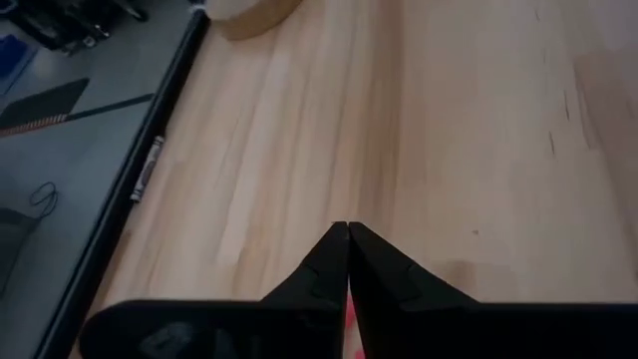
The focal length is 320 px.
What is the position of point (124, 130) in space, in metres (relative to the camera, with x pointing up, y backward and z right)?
(0.345, -2.109, -1.298)

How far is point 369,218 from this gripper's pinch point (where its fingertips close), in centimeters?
10.8

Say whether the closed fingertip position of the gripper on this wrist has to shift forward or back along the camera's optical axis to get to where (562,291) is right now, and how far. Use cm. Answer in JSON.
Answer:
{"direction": "forward", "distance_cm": 4.5}

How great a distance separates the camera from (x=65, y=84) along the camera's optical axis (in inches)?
116.64

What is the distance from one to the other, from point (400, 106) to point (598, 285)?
0.529 ft

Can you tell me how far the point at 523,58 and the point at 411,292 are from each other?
0.231 m

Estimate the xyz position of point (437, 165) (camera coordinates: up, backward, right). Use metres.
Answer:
(0.012, -0.213, 0.077)

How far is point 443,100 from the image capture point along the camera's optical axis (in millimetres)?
235

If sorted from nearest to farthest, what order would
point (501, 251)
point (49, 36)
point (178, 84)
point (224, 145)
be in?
1. point (501, 251)
2. point (224, 145)
3. point (178, 84)
4. point (49, 36)

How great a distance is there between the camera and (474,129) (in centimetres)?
21.4

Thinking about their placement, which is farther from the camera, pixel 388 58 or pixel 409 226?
pixel 388 58

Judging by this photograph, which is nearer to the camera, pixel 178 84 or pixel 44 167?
pixel 178 84

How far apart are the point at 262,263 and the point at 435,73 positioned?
0.195 meters

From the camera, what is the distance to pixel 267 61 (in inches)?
13.88

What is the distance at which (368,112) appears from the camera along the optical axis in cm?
25.9

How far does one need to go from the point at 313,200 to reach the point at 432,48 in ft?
0.518

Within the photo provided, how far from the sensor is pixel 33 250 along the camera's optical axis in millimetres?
1877

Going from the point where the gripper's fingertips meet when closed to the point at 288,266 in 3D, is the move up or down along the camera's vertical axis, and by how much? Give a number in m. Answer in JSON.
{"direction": "down", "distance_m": 0.039}

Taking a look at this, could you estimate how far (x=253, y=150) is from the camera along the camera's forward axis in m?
0.294

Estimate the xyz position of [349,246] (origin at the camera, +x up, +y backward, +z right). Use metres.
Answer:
(-0.017, -0.088, 0.008)

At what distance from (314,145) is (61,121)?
125.17 inches

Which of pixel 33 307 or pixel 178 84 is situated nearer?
pixel 178 84

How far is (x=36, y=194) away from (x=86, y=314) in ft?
8.446

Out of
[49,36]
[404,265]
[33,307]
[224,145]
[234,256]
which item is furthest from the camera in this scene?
[49,36]

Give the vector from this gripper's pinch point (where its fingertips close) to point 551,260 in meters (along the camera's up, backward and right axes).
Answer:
(-0.021, -0.053, 0.107)

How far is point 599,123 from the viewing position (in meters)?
0.184

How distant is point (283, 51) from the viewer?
349 mm
